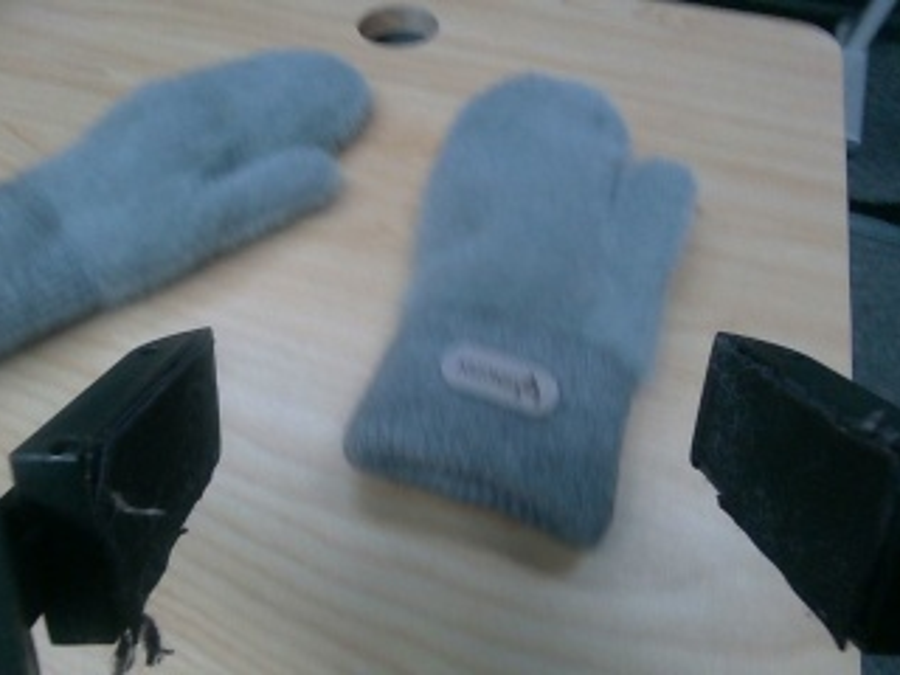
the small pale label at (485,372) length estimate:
38 mm.
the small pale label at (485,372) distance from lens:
190 mm.
